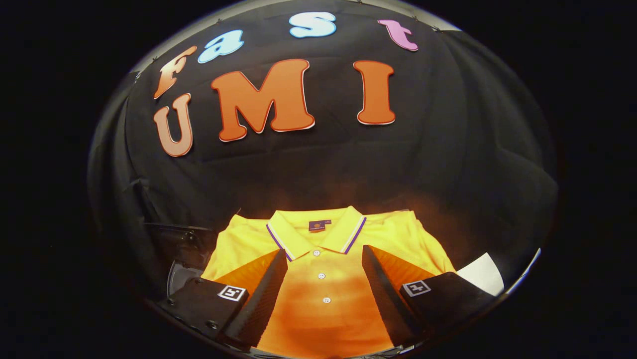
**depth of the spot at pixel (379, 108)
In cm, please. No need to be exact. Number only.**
54

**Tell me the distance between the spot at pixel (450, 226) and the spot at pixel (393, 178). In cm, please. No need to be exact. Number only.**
74

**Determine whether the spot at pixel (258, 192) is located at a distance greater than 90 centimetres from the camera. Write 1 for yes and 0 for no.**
0

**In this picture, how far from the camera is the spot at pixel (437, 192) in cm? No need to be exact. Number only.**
78

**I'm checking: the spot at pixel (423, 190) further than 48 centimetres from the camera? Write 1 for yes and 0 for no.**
1

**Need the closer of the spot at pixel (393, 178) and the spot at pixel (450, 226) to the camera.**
spot at pixel (393, 178)

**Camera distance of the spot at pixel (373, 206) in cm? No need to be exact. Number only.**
77

